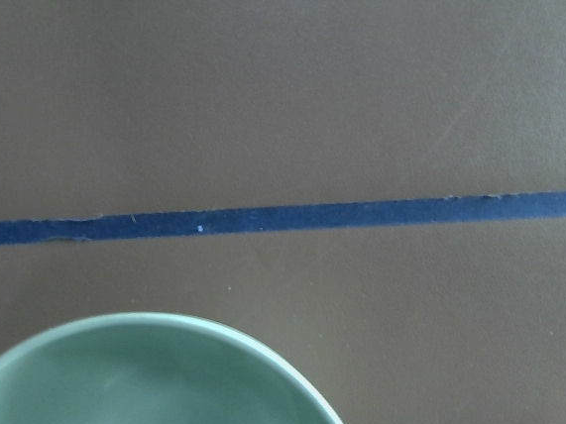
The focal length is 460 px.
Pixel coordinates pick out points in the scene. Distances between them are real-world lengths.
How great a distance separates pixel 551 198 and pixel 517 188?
14mm

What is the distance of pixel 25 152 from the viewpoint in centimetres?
18.3

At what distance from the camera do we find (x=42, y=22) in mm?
185

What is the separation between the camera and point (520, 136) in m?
0.185

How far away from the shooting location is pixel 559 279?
0.183 metres

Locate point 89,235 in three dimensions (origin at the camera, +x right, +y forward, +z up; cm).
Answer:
(-7.8, 18.3, -0.9)

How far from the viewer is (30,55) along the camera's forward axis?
184 millimetres

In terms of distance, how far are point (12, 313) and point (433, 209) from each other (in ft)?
0.571

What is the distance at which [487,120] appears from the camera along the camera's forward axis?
0.185m

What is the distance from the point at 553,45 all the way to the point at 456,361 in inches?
5.20

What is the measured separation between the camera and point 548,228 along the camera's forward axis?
0.603ft

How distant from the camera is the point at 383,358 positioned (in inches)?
7.17

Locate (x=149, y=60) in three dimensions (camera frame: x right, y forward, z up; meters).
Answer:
(-0.054, 0.185, 0.061)

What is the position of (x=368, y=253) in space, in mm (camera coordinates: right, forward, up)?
(34, 183, -16)

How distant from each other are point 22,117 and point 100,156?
0.118ft

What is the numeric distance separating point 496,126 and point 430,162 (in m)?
0.030

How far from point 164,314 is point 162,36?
11.2 cm

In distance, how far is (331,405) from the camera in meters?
0.181
